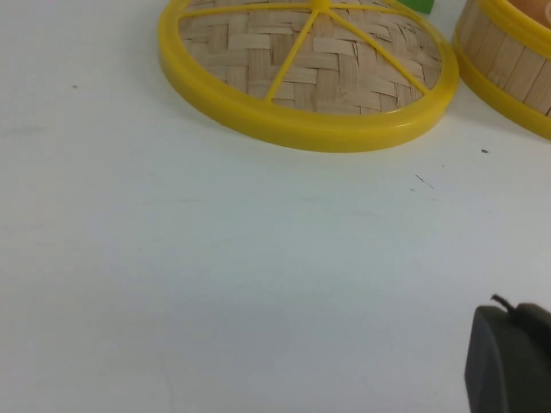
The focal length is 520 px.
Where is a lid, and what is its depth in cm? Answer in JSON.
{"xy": [326, 76], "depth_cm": 33.3}
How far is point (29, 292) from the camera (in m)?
0.221
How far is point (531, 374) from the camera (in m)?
0.089
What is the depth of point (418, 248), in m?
0.275
